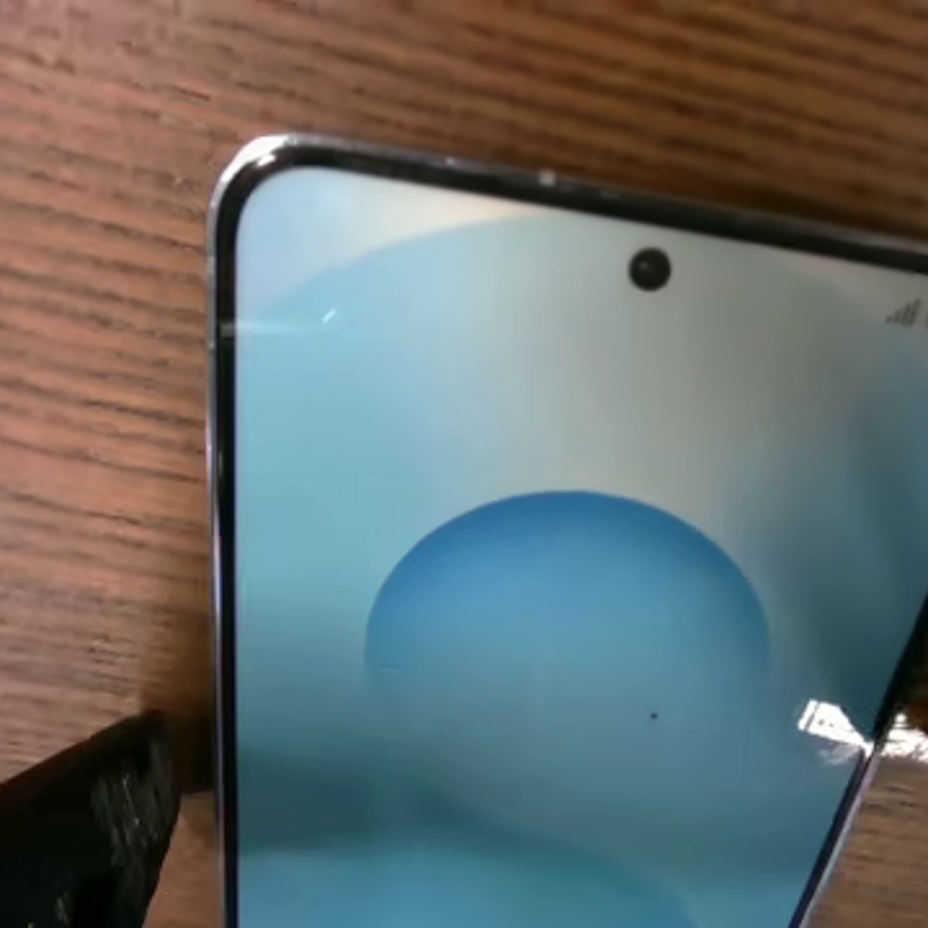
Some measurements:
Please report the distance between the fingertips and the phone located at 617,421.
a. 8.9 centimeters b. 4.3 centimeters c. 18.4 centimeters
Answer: b. 4.3 centimeters
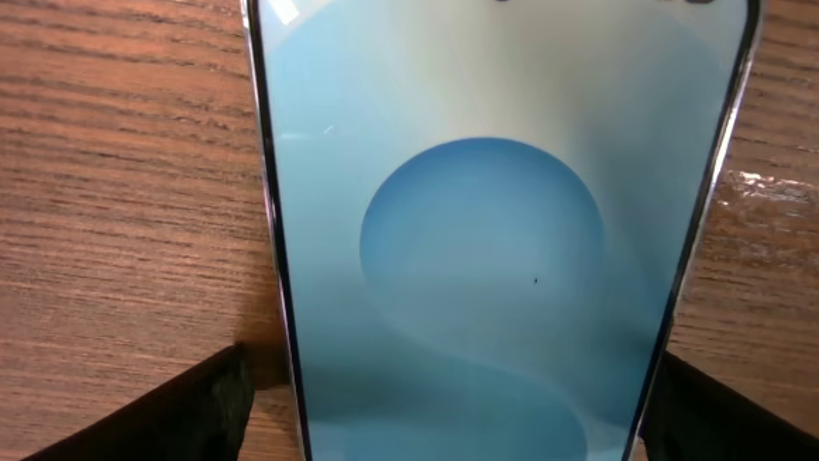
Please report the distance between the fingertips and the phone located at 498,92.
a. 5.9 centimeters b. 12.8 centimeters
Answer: a. 5.9 centimeters
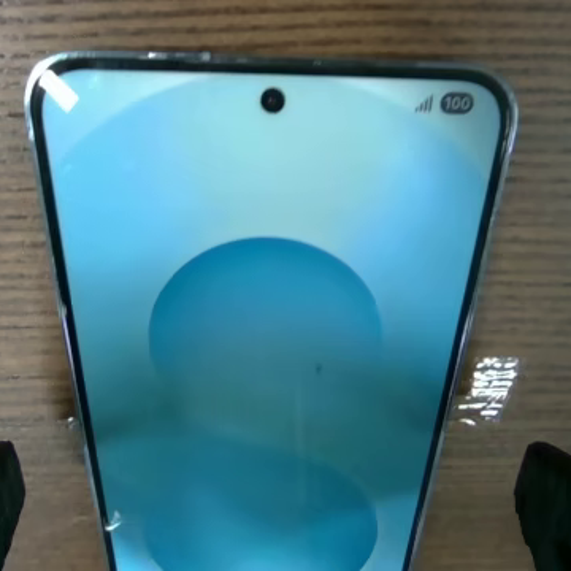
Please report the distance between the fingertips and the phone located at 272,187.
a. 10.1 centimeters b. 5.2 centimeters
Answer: b. 5.2 centimeters
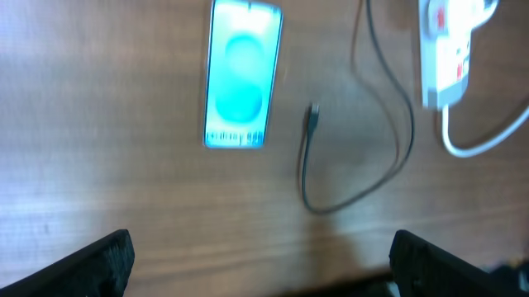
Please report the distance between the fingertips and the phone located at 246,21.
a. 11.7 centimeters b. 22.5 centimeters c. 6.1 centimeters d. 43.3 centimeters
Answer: b. 22.5 centimeters
